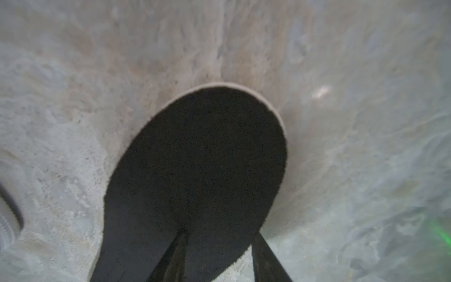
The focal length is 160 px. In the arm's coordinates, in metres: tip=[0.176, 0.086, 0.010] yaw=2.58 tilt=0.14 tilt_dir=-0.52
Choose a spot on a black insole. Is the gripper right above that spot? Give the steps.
Black insole: at (196, 178)
Spot straight below the gripper: (219, 239)
Offset right in the image ≈ -0.011 m
Offset up in the image ≈ 0.042 m
Image right, in the arm's axes = (cos(yaw), sin(yaw)) = (cos(2.58), sin(2.58)) = (-0.846, 0.533)
Image up, in the arm's axes = (-sin(yaw), cos(yaw)) = (-0.533, -0.846)
Move = offset right × image right + offset up × image up = -0.011 × (-0.846, 0.533) + 0.042 × (-0.533, -0.846) = (-0.013, -0.041) m
New position = tip + move = (0.176, 0.086) + (-0.013, -0.041) = (0.163, 0.045) m
Distance to move = √((-0.013)² + (-0.041)²) = 0.043 m
Lined up (within 0.02 m)? 0.043 ≥ 0.02, so no
